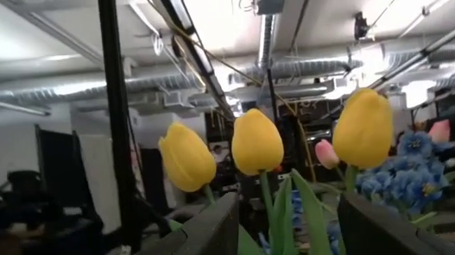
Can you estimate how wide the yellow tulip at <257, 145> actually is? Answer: The yellow tulip at <257, 145>: about 1.4 inches.
